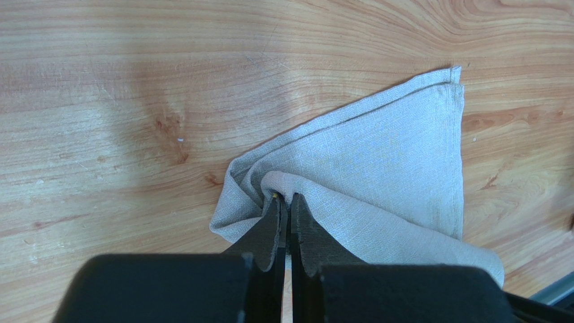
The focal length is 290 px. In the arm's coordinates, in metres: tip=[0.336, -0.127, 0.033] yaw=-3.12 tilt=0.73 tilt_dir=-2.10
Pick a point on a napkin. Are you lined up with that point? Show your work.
Napkin: pixel (391, 168)
Going straight down, the gripper lands at: (271, 185)
Gap right in the picture ≈ 0.090 m
Gap up in the picture ≈ 0.001 m
Picture right, in the arm's axes = (cos(yaw), sin(yaw)) = (cos(-3.12), sin(-3.12)) = (-1.000, -0.022)
Picture up, in the arm's axes = (-sin(yaw), cos(yaw)) = (0.022, -1.000)
Move = gap right · picture right + gap up · picture up = 0.090 · (-1.000, -0.022) + 0.001 · (0.022, -1.000) = (-0.090, -0.003) m
Goal = tip + move = (0.336, -0.127) + (-0.090, -0.003) = (0.246, -0.130) m
Distance to move = √((-0.090)² + (-0.003)²) = 0.090 m
Lined up (within 0.02 m)? 0.090 ≥ 0.02, so no
